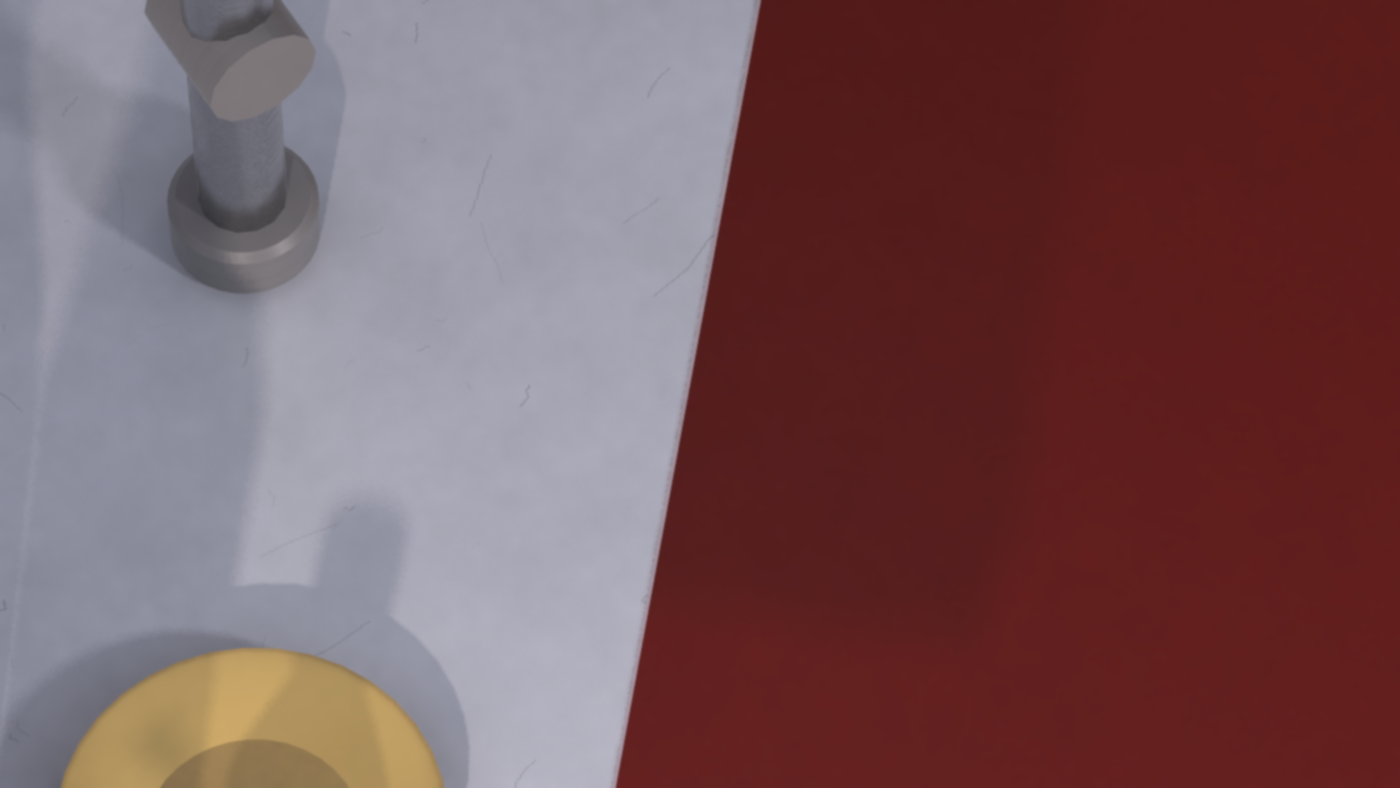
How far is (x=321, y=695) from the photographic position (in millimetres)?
2466

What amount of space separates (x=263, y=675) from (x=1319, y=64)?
1.40 meters

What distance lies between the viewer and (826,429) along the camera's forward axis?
138.12 inches

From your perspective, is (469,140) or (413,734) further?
(469,140)

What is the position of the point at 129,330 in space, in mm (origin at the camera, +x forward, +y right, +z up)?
(2579, -274, 30)

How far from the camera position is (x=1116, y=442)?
3.51 meters

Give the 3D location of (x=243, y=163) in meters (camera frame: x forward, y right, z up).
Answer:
(2.516, -0.214, 0.108)

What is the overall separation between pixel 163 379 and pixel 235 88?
0.617 ft

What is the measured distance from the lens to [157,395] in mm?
2561

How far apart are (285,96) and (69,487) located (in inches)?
8.65

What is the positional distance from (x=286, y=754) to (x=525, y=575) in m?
0.14

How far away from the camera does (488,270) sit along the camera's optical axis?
102.46 inches

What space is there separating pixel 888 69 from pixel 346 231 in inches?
43.03

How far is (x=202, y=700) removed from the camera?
8.087 feet

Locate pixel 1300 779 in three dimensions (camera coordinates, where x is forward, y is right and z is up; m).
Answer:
(3.390, 0.379, -0.243)

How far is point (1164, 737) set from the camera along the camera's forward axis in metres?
3.40

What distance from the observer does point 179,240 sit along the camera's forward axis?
8.445ft

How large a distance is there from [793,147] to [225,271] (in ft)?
3.58

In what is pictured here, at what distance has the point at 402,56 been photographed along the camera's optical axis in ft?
8.74

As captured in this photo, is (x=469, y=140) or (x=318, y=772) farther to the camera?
(x=469, y=140)
